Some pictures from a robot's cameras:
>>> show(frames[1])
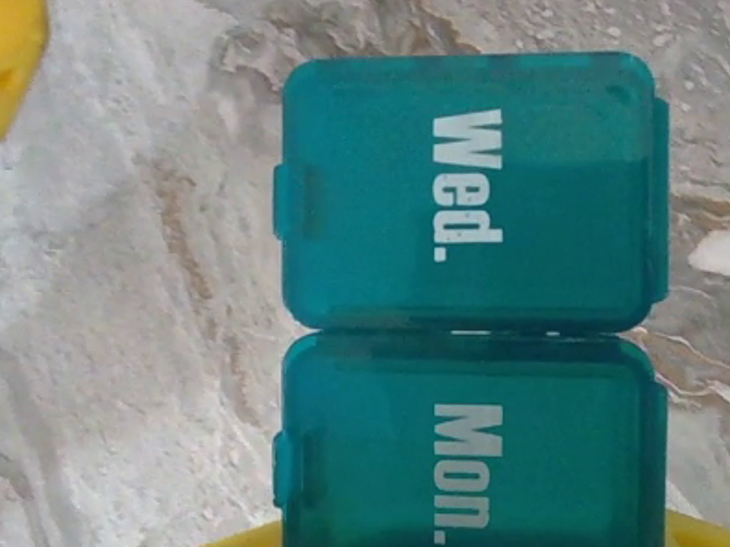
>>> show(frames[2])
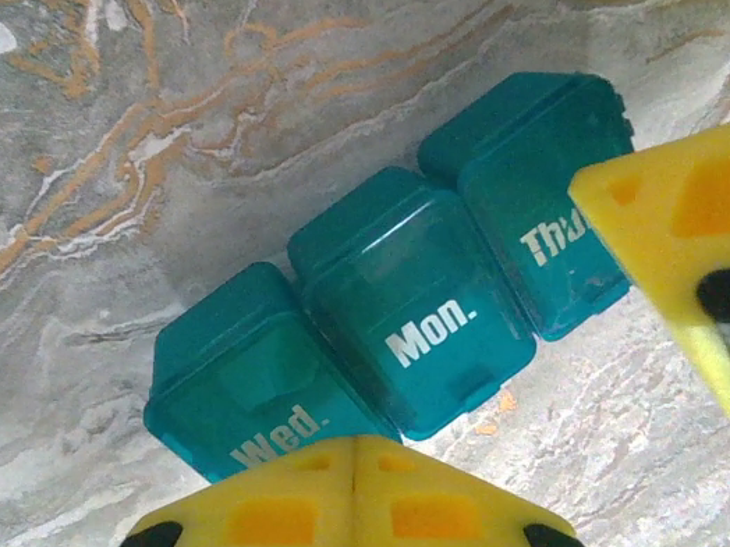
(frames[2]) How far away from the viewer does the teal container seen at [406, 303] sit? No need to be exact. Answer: 0.09 metres
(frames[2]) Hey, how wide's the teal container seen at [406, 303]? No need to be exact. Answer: 0.03 metres
